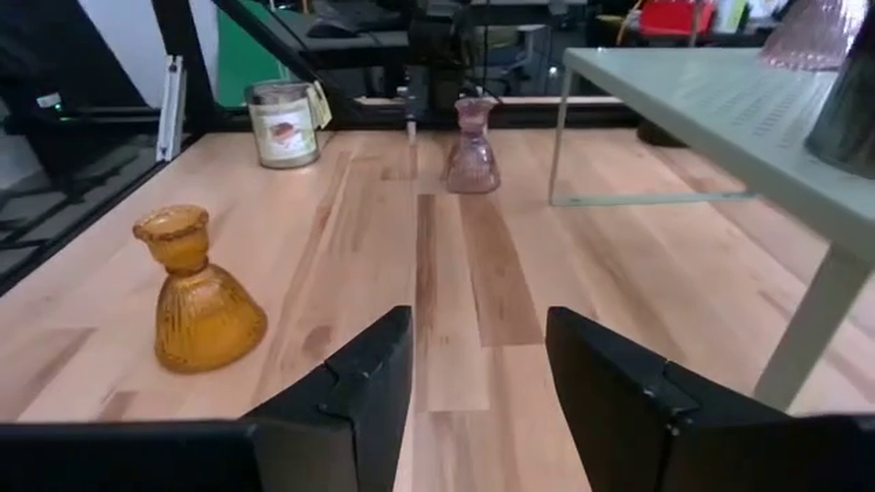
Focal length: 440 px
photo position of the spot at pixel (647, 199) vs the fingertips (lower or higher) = higher
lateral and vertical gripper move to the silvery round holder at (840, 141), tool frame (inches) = right 5.4, up 1.4
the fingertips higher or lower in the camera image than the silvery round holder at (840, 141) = lower
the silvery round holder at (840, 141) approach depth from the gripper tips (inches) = 2.8
